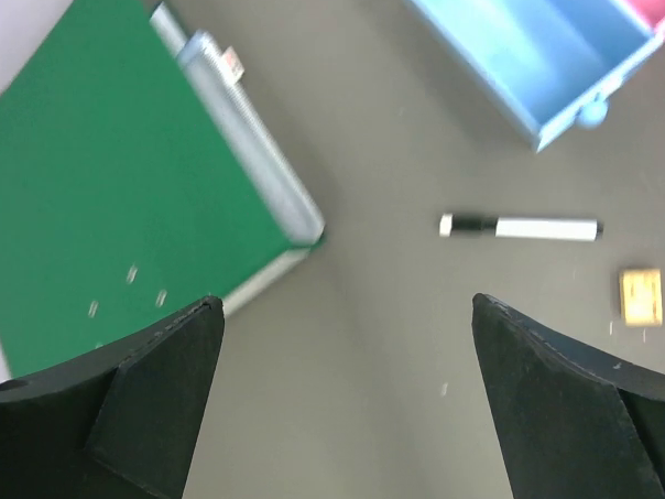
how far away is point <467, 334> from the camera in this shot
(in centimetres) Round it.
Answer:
34 centimetres.
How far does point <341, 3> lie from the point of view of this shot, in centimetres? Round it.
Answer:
35 centimetres.
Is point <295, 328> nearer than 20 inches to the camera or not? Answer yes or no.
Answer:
Yes.
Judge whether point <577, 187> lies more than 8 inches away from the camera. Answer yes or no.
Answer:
Yes.
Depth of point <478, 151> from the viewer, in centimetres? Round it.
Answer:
32 centimetres.
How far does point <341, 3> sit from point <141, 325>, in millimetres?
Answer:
309 millimetres.
